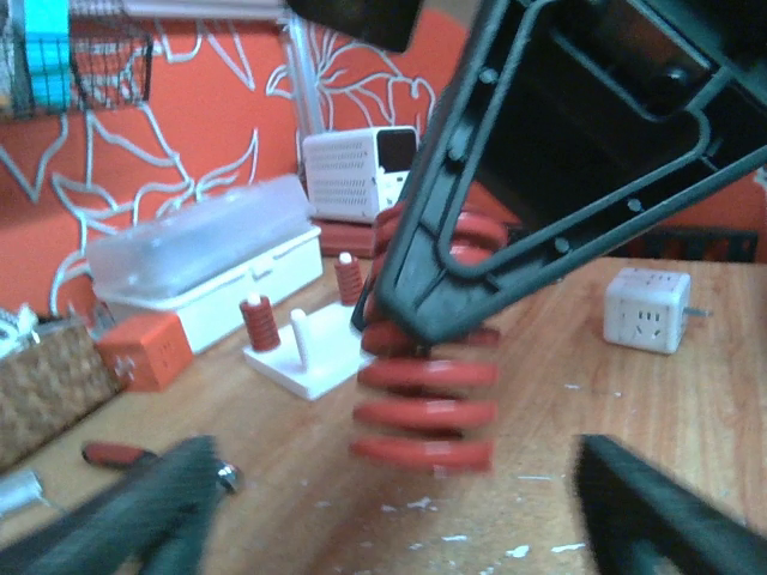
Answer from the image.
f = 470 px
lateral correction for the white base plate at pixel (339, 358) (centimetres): 5.3 to the left
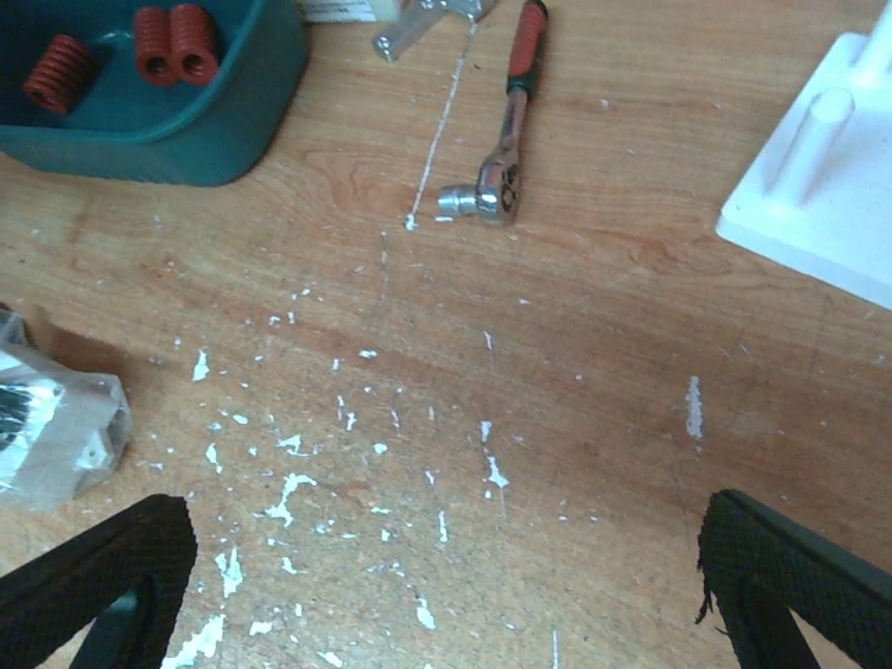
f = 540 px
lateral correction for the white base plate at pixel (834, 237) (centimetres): 16.2 to the right
